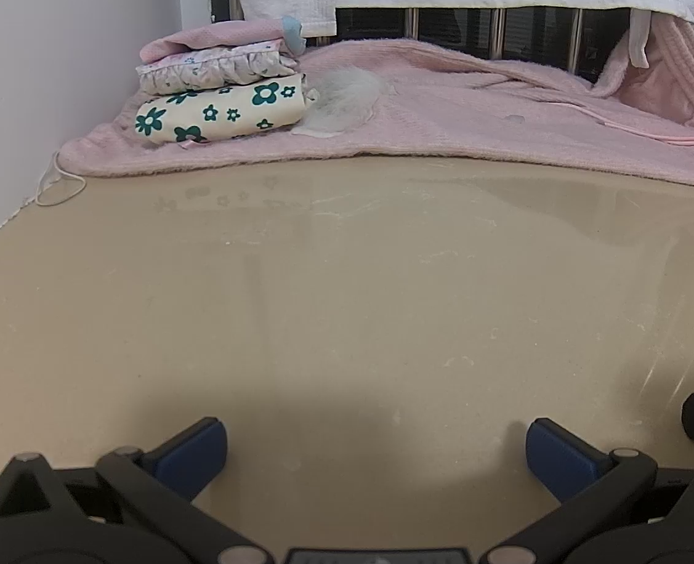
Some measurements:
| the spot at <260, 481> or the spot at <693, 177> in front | the spot at <260, 481> |
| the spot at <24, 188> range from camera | 376 millimetres |
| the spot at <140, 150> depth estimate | 419 millimetres |
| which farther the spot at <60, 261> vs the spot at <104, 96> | the spot at <104, 96> |
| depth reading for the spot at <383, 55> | 580 millimetres |
